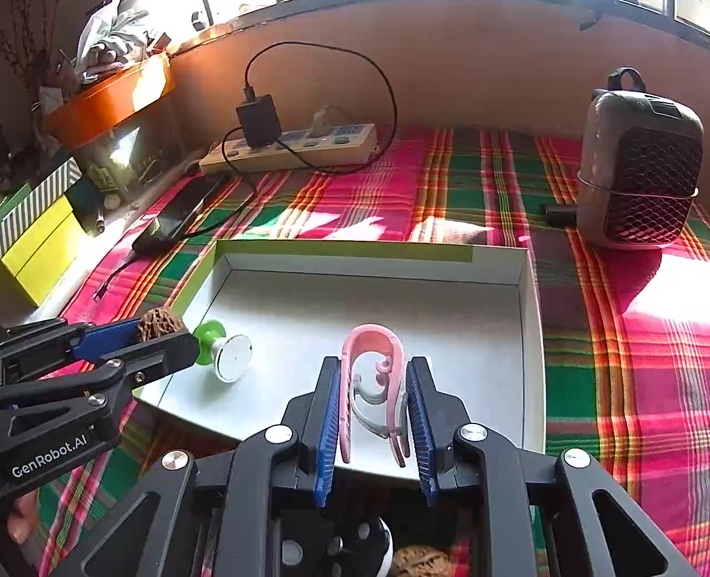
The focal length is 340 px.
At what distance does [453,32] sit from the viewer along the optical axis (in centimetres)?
33.6

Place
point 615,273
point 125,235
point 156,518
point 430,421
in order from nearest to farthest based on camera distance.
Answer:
1. point 156,518
2. point 430,421
3. point 615,273
4. point 125,235

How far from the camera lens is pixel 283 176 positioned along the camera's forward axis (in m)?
0.409

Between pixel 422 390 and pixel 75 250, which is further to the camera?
pixel 75 250

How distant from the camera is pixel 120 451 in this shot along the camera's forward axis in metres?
0.189

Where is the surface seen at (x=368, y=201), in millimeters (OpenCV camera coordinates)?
(14, -87, 334)

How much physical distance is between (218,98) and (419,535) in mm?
645

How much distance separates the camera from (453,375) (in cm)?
19.2

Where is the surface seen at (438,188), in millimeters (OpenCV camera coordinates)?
(85, -102, 332)

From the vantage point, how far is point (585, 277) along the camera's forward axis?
222mm

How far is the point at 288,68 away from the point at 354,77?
10.7cm

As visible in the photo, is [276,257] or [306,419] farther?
[276,257]

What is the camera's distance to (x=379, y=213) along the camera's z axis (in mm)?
317

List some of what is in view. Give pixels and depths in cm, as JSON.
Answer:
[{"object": "white tray", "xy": [533, 332], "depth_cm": 17.3}]

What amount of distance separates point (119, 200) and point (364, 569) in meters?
0.625

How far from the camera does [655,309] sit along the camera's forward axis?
18.5cm

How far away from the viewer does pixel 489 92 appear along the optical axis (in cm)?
38.2

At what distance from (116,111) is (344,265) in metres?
0.452
